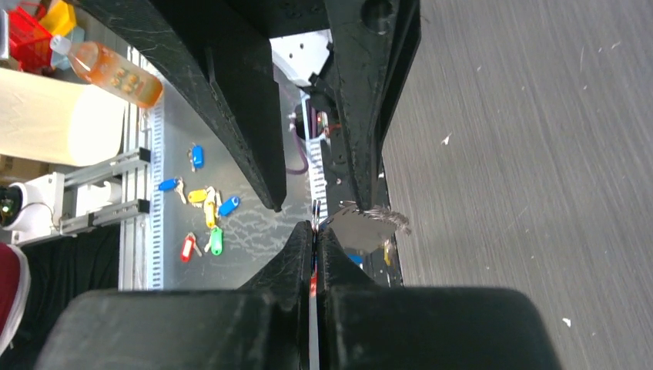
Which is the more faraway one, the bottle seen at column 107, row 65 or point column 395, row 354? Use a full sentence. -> Seen from the camera, of the bottle seen at column 107, row 65 and point column 395, row 354 the further one is the bottle seen at column 107, row 65.
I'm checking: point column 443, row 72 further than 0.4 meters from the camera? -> Yes.
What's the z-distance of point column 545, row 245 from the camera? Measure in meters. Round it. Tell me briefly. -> Point column 545, row 245 sits 0.43 meters from the camera.
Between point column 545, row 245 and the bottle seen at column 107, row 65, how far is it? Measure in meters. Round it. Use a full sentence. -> The real-world distance between the bottle seen at column 107, row 65 and point column 545, row 245 is approximately 0.80 meters.
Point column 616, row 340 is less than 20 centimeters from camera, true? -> No.
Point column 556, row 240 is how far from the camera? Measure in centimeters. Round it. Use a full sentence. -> Point column 556, row 240 lies at roughly 43 centimeters from the camera.
